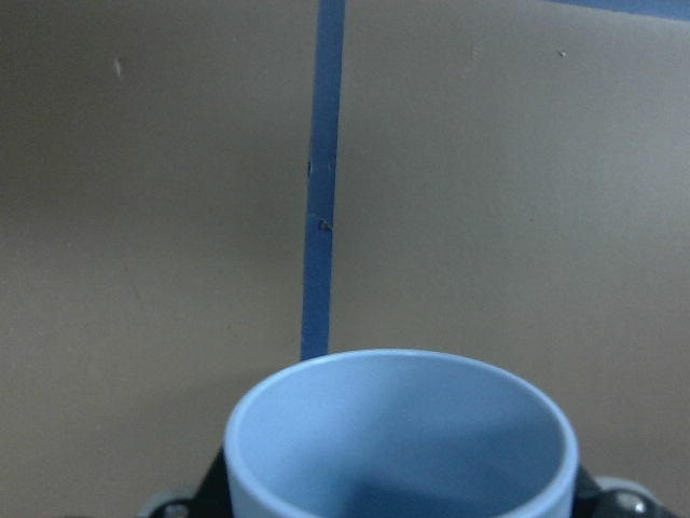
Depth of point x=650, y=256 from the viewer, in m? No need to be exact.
About 0.20m.

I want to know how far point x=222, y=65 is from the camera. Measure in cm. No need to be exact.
About 18cm.

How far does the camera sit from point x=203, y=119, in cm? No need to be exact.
About 18cm.

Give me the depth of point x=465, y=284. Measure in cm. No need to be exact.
About 19cm.

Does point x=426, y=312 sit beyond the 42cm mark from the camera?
Nope.

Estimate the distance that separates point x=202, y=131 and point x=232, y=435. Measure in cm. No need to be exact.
About 11cm.

